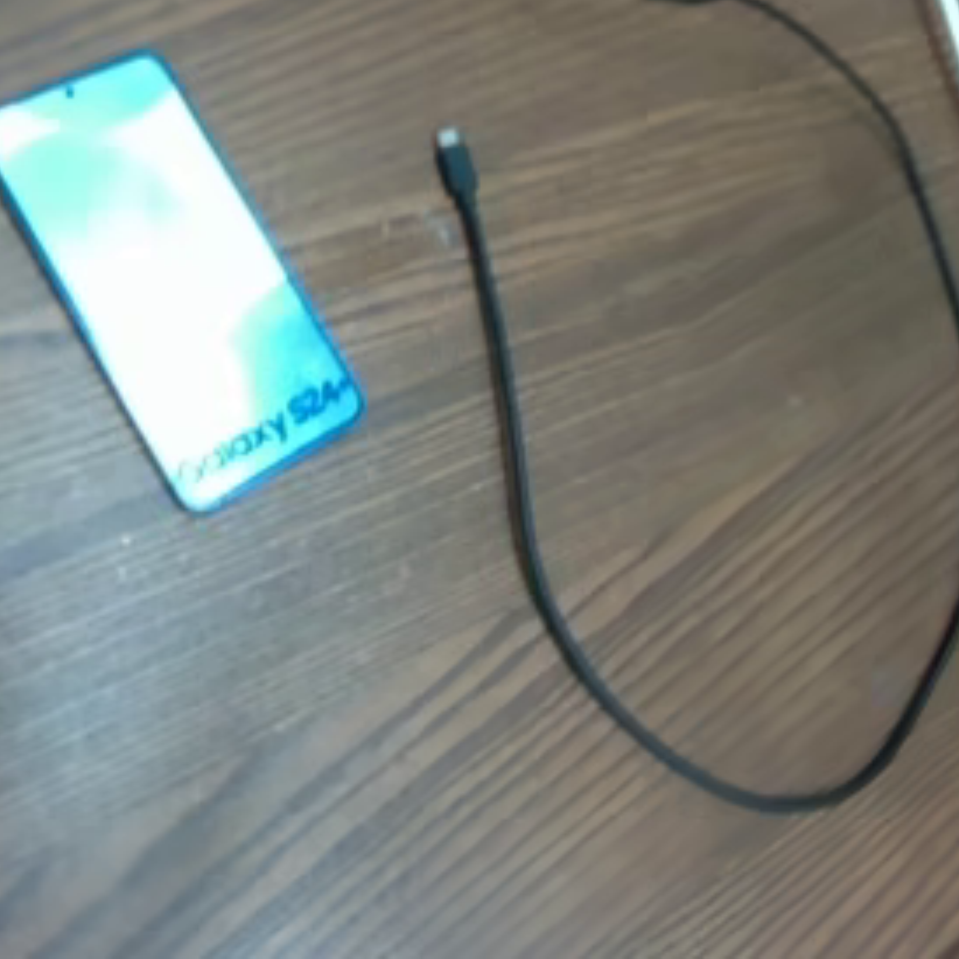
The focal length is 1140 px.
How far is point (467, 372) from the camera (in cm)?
43.9
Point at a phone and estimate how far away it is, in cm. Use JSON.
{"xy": [194, 316], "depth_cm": 39.8}
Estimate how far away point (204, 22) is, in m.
0.44
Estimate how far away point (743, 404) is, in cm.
48.4
